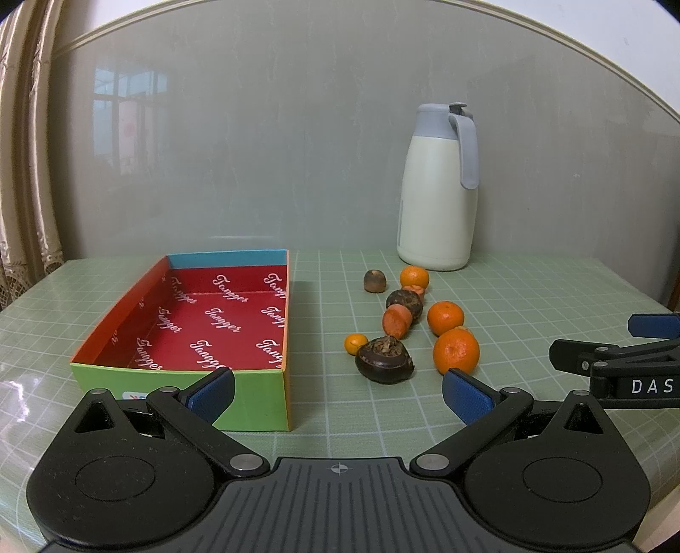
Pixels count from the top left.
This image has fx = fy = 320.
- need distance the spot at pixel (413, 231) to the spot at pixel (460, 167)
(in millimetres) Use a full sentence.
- The Euclidean distance from the spot at pixel (413, 231) to the spot at pixel (460, 167) measures 134 mm.
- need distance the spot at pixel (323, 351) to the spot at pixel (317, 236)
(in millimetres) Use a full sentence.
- The Euclidean distance from the spot at pixel (323, 351) to the spot at pixel (317, 236) measures 343 mm.
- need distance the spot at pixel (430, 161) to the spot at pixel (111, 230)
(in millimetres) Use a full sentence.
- The Euclidean distance from the spot at pixel (430, 161) to the spot at pixel (111, 230) measures 665 mm.
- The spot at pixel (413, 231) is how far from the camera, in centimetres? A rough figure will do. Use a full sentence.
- The spot at pixel (413, 231) sits 49 cm from the camera.
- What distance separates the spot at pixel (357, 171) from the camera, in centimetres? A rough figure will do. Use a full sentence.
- The camera is separated from the spot at pixel (357, 171) by 56 cm.
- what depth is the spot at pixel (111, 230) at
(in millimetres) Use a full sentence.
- The distance between the lens and the spot at pixel (111, 230) is 571 mm.
